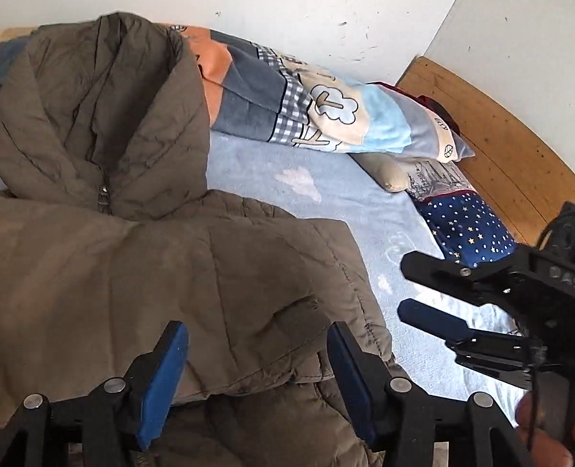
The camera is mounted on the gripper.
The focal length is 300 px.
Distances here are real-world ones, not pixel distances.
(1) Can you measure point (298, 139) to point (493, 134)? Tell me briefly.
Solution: Straight line: 756 millimeters.
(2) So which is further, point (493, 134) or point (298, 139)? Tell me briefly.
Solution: point (493, 134)
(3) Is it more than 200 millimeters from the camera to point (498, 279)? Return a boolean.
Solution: false
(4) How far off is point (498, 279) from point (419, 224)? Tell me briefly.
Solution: I'd say 571 millimeters.
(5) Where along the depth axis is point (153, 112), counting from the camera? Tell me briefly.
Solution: Estimated at 277 millimeters.
